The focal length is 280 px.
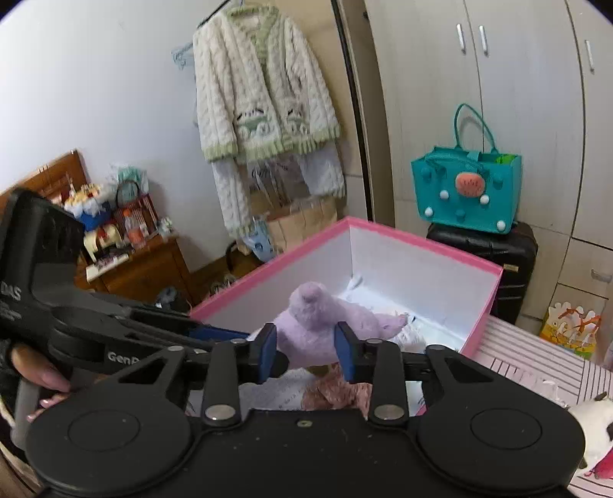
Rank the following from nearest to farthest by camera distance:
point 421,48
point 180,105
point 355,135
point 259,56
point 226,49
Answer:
point 421,48, point 226,49, point 259,56, point 355,135, point 180,105

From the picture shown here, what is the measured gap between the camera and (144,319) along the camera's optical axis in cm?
18.3

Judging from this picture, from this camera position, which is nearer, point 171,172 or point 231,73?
point 231,73

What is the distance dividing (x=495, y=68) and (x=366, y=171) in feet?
1.833

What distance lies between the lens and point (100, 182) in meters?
1.134

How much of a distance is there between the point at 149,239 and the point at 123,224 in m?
0.174

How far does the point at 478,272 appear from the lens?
249 mm

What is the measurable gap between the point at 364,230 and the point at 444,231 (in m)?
0.542

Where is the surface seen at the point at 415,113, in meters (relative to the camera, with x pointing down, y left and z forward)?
(-0.519, -0.378, 0.815)

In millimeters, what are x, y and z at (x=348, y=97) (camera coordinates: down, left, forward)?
(-714, -186, 1042)

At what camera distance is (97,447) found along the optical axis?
3.6cm

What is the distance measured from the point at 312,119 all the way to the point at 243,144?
12.03 inches

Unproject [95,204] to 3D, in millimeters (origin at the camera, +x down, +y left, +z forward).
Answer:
(-275, 917, 994)

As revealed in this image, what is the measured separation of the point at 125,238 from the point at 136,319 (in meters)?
1.201

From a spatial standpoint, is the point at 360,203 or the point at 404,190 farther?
the point at 360,203

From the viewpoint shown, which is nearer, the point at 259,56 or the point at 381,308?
the point at 381,308

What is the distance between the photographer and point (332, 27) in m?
0.868

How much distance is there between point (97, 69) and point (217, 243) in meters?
1.273

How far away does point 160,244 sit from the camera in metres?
1.118

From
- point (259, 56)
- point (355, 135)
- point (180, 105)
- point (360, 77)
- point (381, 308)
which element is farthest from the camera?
point (180, 105)

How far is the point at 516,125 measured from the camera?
602 mm

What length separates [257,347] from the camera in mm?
111

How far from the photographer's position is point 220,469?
0.039 m
